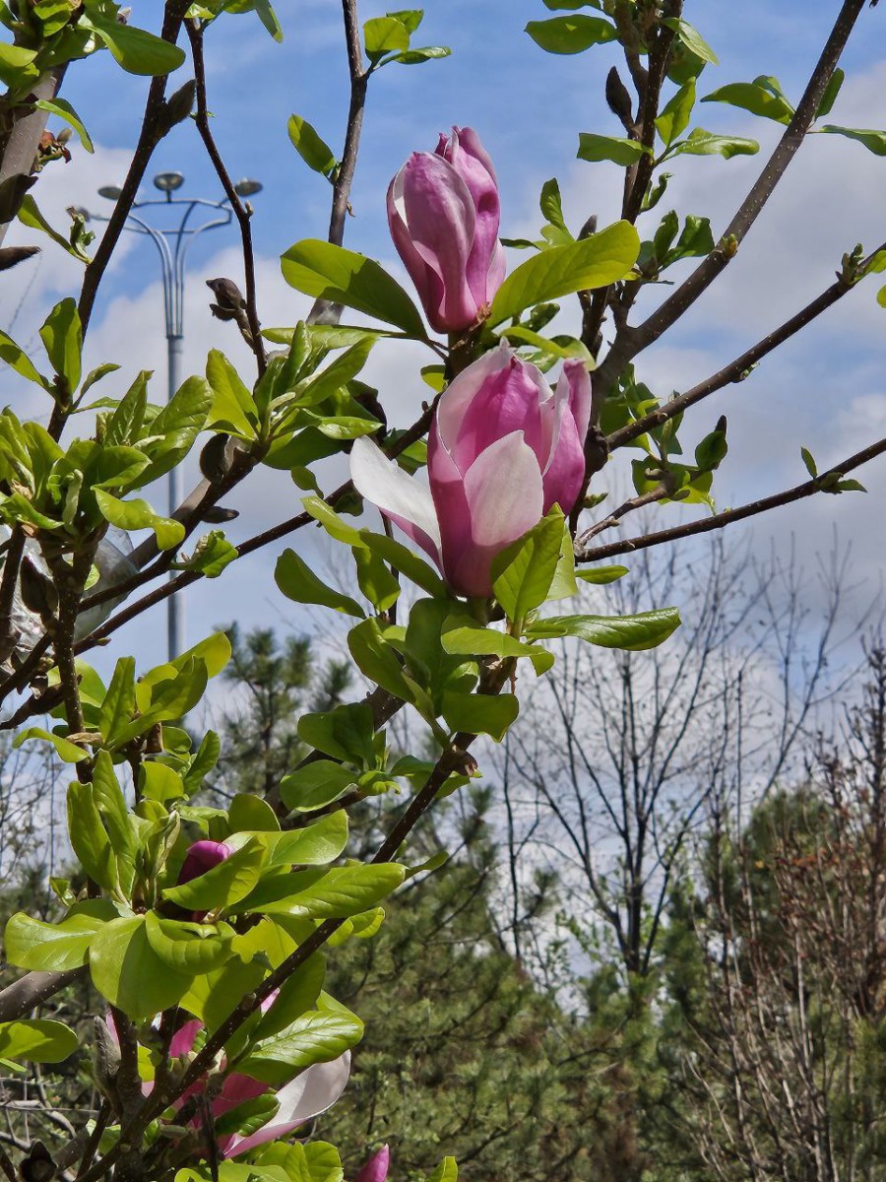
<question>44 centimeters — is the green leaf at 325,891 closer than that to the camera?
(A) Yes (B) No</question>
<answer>(B)</answer>
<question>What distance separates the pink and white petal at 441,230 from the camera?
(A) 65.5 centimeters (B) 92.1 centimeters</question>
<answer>(B)</answer>
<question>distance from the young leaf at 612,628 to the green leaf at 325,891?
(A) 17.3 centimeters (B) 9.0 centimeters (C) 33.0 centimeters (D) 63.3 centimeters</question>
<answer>(A)</answer>
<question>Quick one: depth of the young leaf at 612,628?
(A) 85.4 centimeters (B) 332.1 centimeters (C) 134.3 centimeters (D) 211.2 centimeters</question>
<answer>(A)</answer>
